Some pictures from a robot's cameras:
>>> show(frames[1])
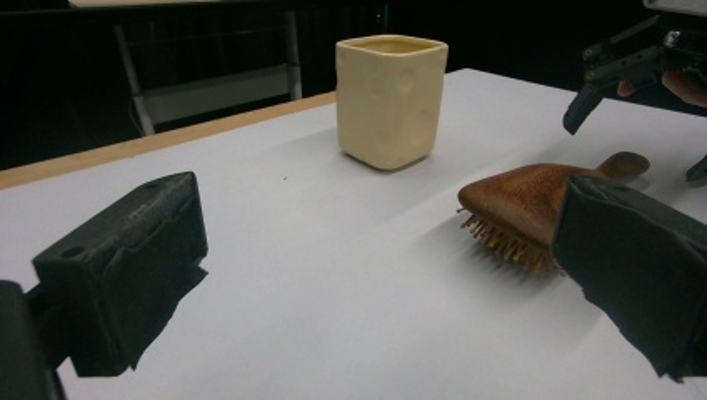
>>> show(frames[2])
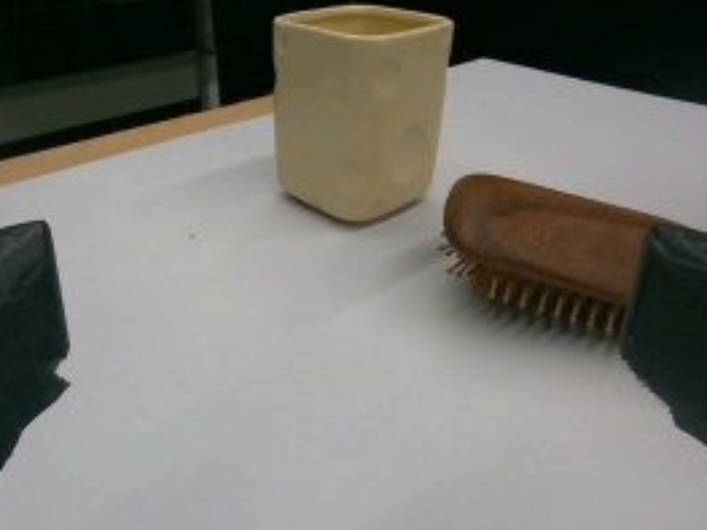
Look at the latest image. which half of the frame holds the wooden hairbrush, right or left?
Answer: right
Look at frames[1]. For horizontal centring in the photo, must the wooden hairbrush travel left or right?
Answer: left
